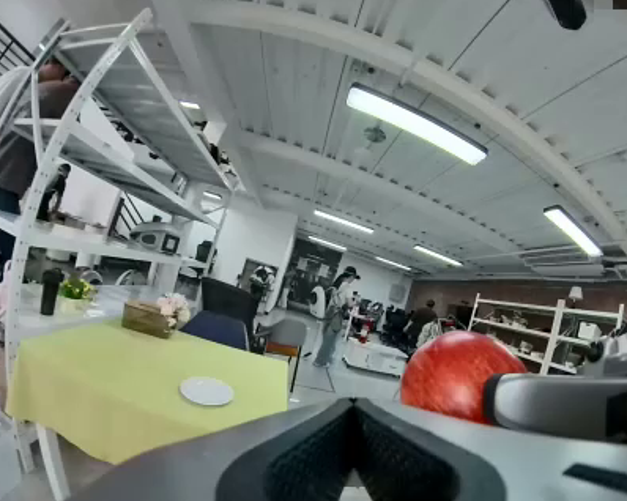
How far does the point at (486, 416) lie from the point of view of this shot? Tell me briefly. -> Roughly 0.08 m from the viewpoint.
Depth to the apple at (460, 374), please. Tell me briefly. -> Depth: 0.10 m.
Distance from camera: which is greater, the plate at (208, 391) or the point at (503, 267)? Answer in a sentence. -> That would be the point at (503, 267).
Is the point at (393, 363) or is the point at (564, 213) the farther one from the camera? Answer in a sentence. -> The point at (393, 363) is further.
Compute the depth of the point at (452, 285) in camera coordinates. Tell me briefly. -> 4.83 m or so.
What's the distance to the point at (467, 347) from the camera position? Tell me briefly. -> 0.10 m.
Find the distance between the point at (495, 233) and the camera. Answer in a sentence. -> It's roughly 3.35 m from the lens.
